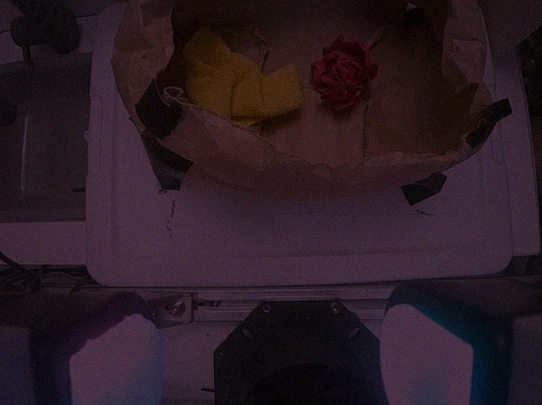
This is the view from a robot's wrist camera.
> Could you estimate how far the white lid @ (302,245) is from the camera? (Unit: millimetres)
287 mm
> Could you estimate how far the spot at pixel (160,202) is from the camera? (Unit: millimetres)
291 mm
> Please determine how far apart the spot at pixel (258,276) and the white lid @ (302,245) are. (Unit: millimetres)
50 mm
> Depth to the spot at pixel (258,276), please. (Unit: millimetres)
283 mm
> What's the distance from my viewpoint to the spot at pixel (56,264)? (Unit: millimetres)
294 mm
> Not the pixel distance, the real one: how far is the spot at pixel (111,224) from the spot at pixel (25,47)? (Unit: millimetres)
236 mm
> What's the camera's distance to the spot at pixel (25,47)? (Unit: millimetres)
312 mm
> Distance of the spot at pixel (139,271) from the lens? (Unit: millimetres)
283 mm
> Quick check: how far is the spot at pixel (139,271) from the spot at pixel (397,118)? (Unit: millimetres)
290 mm
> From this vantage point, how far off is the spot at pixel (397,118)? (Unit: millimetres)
299 mm
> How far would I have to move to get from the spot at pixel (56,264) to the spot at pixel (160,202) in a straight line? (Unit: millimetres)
130 mm
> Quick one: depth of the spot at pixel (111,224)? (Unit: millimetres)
289 mm
